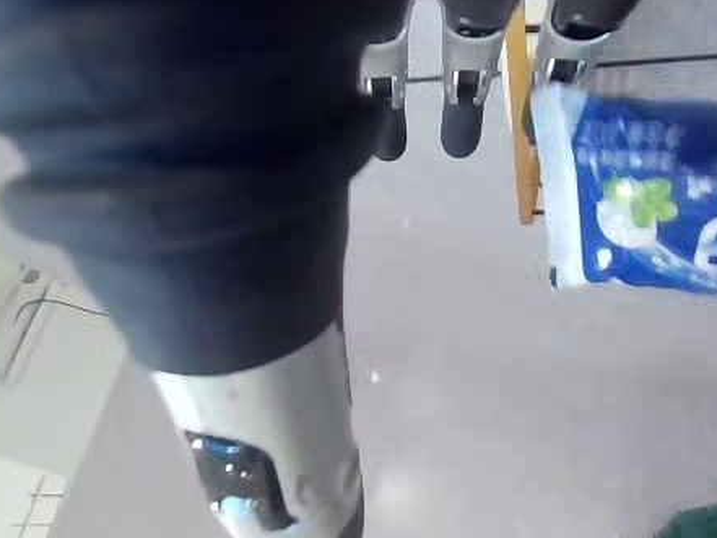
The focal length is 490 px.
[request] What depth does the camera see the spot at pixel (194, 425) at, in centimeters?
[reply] 7.8 cm.
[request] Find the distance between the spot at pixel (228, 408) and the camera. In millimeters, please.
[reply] 76 mm or so.
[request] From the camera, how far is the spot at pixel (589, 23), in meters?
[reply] Maybe 0.125 m.
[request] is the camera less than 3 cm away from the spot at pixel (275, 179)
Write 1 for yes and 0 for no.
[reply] 0
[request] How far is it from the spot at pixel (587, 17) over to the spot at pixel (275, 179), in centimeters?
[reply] 11.0 cm
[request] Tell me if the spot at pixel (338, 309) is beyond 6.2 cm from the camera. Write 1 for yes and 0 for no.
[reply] 1
